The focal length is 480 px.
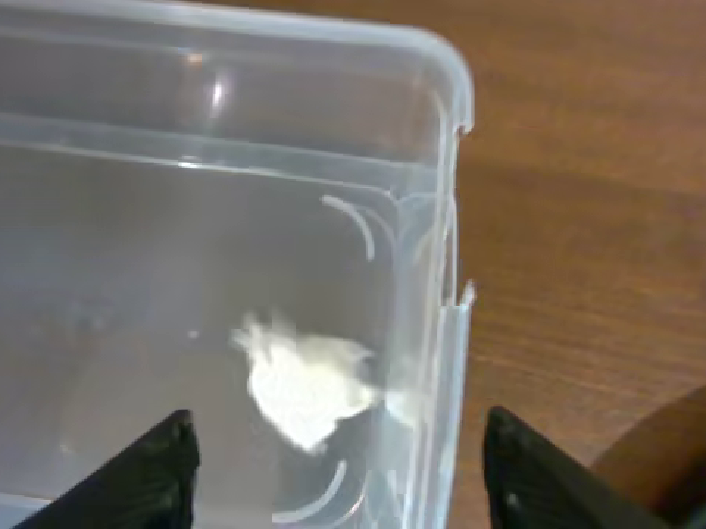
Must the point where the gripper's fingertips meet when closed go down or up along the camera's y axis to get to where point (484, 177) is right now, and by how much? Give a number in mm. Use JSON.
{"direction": "up", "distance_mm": 79}

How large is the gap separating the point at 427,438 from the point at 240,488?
8.7cm

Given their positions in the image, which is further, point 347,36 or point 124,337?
point 347,36

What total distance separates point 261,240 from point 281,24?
0.12m

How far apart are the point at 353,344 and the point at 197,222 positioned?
99mm

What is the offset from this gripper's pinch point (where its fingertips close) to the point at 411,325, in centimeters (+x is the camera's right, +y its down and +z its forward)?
(3.0, -0.5, 13.3)

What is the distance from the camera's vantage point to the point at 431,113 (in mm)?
252

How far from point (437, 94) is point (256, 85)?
0.316 ft

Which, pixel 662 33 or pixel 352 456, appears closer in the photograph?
pixel 352 456

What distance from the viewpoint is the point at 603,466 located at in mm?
214

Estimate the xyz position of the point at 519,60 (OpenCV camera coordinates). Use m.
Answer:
(0.091, -0.111, 0.260)

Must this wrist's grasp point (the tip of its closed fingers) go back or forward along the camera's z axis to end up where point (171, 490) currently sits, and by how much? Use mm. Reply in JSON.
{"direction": "back", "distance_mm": 19}

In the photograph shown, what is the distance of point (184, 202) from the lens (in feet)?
0.79

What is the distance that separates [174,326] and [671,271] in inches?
9.57

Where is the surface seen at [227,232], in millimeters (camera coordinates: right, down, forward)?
(-63, -16, 238)

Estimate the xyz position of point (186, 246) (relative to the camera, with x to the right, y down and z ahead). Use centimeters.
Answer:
(-8.3, -0.9, 23.7)

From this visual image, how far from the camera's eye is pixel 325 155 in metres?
0.25

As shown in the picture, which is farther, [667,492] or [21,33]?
[21,33]

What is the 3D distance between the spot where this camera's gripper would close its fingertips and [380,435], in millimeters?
130

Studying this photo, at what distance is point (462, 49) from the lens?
0.857 ft

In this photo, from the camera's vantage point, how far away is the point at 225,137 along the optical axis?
249 mm

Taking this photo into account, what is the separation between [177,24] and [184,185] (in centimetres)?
9.1

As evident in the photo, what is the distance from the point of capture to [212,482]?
0.697ft

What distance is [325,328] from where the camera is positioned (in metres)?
0.23

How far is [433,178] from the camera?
24.4 centimetres
